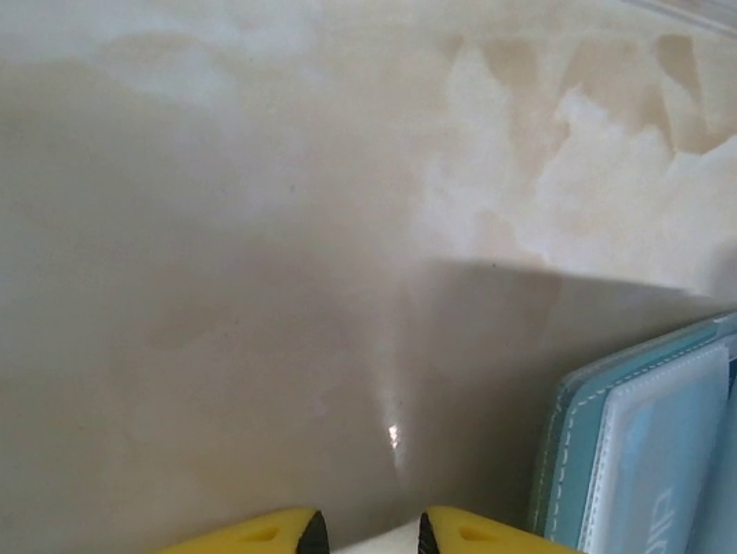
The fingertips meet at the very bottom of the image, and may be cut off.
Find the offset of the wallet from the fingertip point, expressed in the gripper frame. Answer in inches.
right: 2.2; up: 0.2; forward: 0.4
